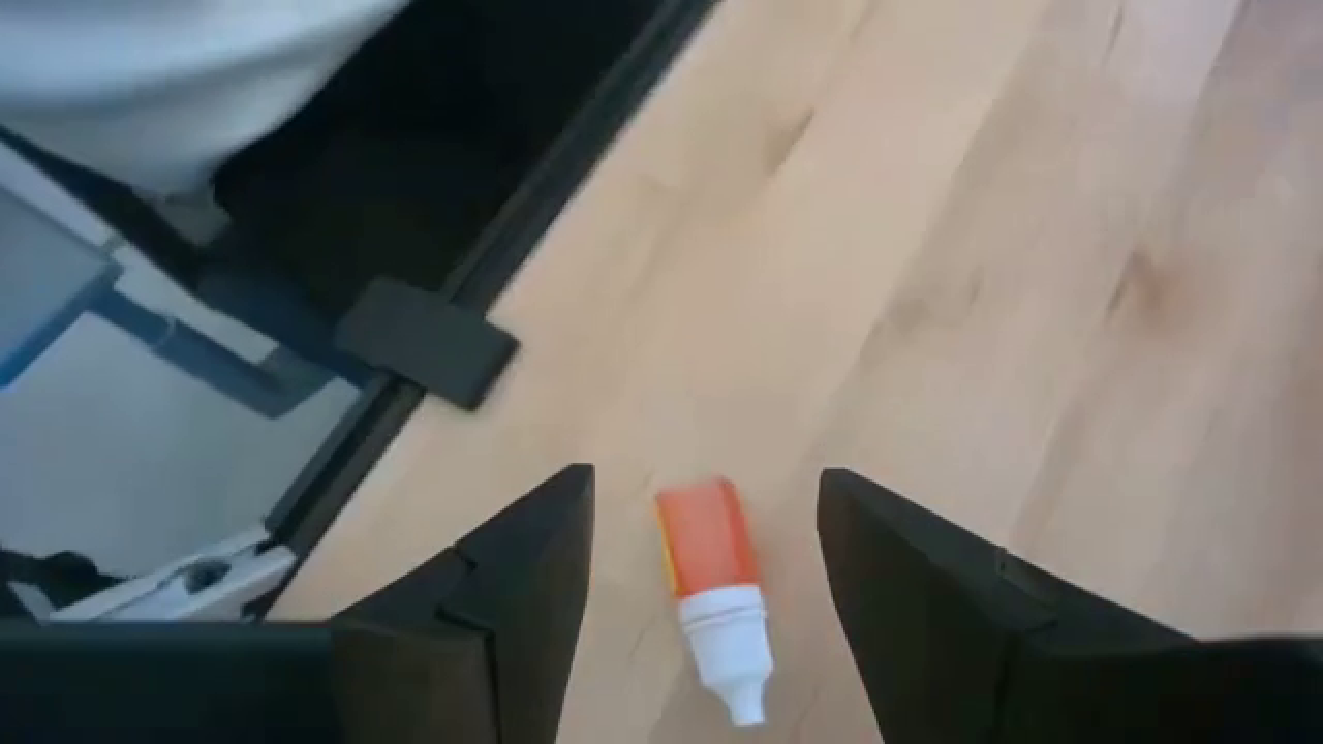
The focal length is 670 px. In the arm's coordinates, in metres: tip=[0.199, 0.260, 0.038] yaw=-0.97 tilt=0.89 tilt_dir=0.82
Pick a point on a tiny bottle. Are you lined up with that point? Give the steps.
Tiny bottle: pixel (699, 515)
Where the gripper would land if lowered straight down: (751, 544)
Offset right in the picture ≈ -0.010 m
Offset up in the picture ≈ 0.006 m
Picture right, in the arm's axes = (cos(yaw), sin(yaw)) = (cos(-0.97), sin(-0.97)) = (0.565, -0.825)
Picture up, in the arm's axes = (-sin(yaw), cos(yaw)) = (0.825, 0.565)
Move = offset right × picture right + offset up × picture up = -0.010 × (0.565, -0.825) + 0.006 × (0.825, 0.565) = (-0.001, 0.012) m
Goal = tip + move = (0.199, 0.260) + (-0.001, 0.012) = (0.198, 0.272) m
Distance to move = √((-0.001)² + 0.012²) = 0.012 m
Lined up (within 0.02 m)? 0.012 < 0.02, so yes
